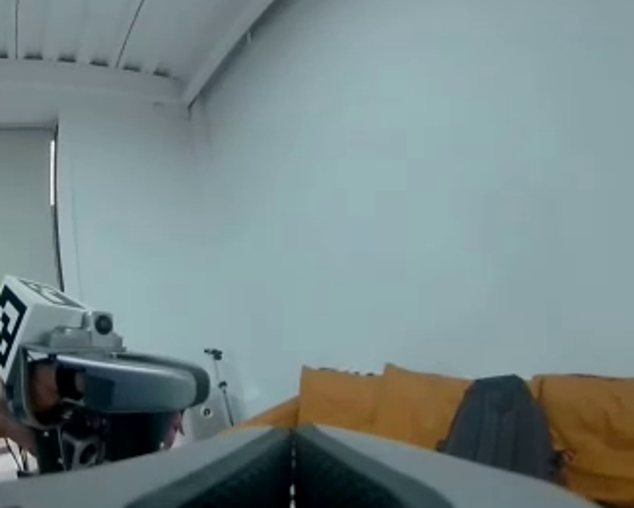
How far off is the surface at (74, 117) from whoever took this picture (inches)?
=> About 60.0 inches.
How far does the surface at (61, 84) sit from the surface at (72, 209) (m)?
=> About 0.865 metres.
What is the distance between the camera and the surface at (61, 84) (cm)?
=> About 138.5 centimetres.
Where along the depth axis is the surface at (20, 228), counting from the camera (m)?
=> About 1.330 metres.
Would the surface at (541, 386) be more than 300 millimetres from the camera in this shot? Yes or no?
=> Yes.
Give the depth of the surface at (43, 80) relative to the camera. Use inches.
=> About 50.9 inches.
